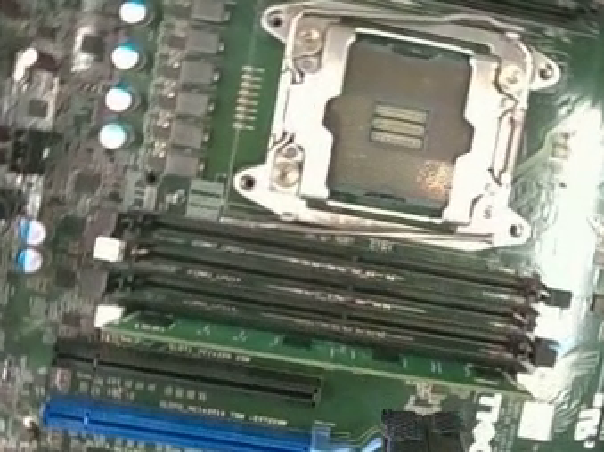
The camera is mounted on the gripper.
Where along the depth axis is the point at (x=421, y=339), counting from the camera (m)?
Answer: About 0.242 m
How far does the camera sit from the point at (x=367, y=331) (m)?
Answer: About 0.246 m
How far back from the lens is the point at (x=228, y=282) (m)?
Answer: About 0.247 m
